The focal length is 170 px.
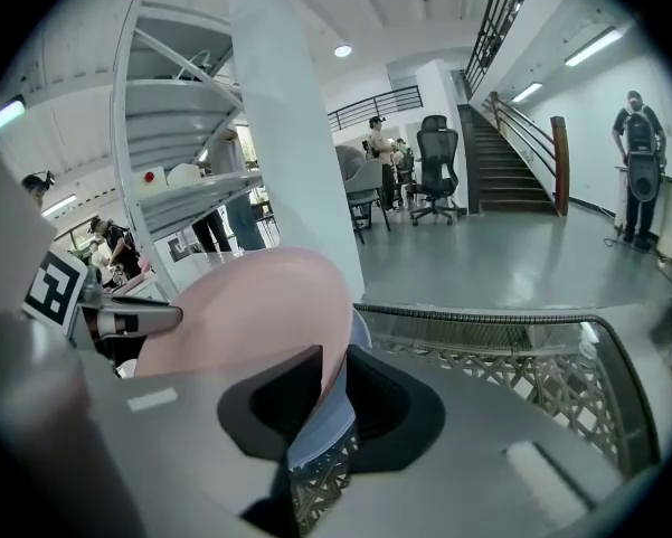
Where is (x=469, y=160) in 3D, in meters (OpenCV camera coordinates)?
(1.564, -1.263, 1.447)

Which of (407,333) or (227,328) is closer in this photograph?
(227,328)

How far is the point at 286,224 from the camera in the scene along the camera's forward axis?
62.2 cm

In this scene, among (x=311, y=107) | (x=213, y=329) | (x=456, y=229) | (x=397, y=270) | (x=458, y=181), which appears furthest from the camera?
(x=458, y=181)

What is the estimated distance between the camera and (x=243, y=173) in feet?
1.783

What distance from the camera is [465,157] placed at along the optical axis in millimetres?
1444

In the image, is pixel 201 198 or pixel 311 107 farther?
pixel 201 198

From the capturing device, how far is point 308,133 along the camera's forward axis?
1.656ft

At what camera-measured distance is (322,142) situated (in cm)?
56.2

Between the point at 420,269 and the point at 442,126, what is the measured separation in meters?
1.479

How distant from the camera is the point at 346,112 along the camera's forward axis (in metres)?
4.594

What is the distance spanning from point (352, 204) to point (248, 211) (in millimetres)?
963

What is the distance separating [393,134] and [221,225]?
5.584 meters

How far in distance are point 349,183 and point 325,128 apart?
91.1cm

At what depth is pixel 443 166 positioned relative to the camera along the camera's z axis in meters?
1.383

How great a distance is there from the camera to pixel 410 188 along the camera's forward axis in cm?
173.0

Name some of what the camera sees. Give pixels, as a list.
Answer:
- blue plate (318, 430)

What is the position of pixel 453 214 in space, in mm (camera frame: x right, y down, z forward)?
(1458, -672, 1782)
